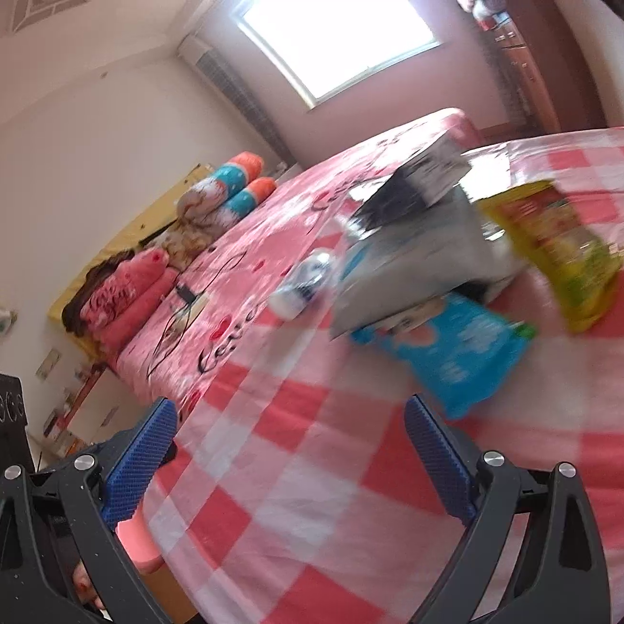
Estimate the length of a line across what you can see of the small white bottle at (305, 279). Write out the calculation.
Real size ≈ 9.6 cm
Endpoints: (275, 314), (331, 252)
Apparent size = sqrt((331 - 275)^2 + (314 - 252)^2) = 84 px
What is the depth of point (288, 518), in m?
0.155
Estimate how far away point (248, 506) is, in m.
0.179
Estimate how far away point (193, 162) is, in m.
2.394
